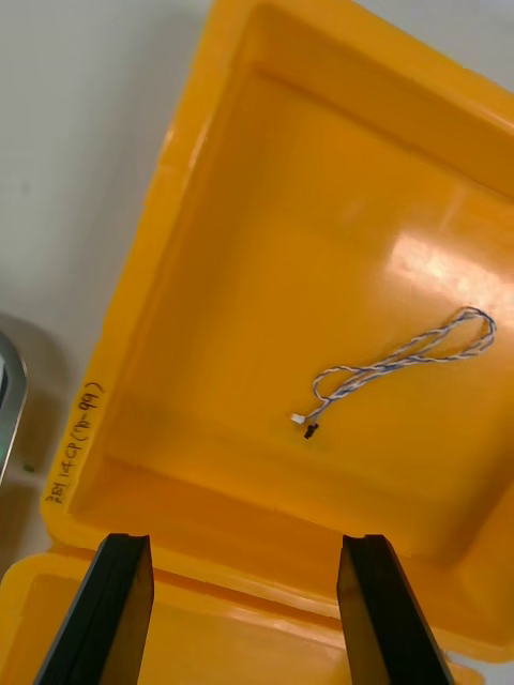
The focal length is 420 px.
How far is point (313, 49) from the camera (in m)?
0.193
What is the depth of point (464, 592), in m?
0.331
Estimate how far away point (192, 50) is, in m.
0.234
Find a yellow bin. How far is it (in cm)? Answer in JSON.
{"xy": [299, 191], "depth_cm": 25.7}
